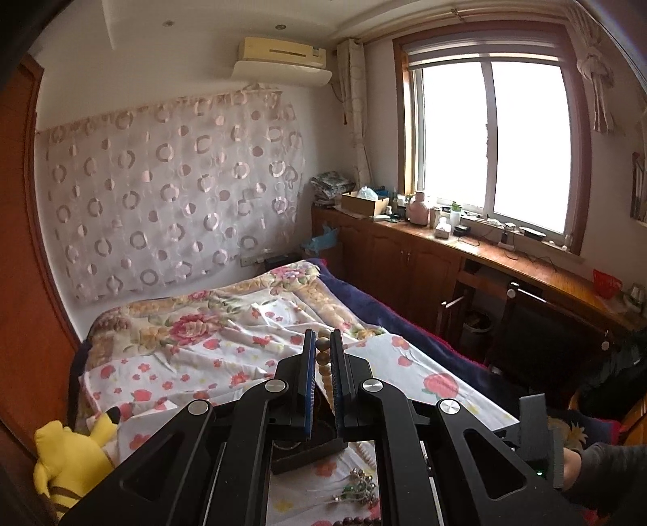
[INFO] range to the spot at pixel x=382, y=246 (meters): 1.73
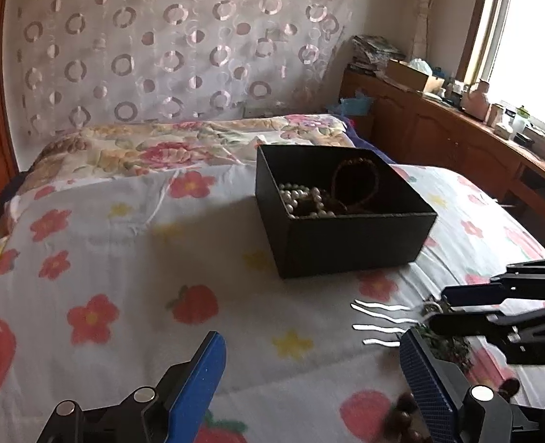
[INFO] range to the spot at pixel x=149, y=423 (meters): 0.06
